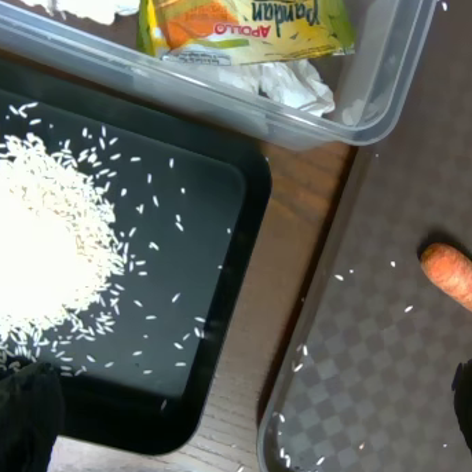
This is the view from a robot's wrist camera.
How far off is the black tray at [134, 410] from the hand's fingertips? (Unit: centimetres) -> 22.0 centimetres.
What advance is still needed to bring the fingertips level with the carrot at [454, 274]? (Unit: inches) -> 7.0 inches.
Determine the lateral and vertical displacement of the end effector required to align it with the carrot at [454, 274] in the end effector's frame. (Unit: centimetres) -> Right 13.0 centimetres and down 8.3 centimetres.
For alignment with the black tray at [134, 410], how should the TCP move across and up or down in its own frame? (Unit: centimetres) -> Left 7.7 centimetres and down 15.8 centimetres.
